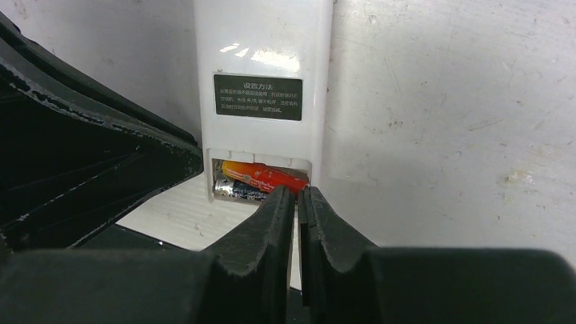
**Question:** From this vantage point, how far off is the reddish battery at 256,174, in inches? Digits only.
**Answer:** 6.1

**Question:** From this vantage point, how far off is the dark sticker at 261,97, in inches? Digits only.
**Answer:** 5.6

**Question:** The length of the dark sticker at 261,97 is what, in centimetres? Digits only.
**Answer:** 3.6

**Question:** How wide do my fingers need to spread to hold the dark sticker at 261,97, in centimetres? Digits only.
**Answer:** 1.6

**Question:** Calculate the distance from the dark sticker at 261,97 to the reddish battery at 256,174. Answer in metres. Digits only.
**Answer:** 0.036

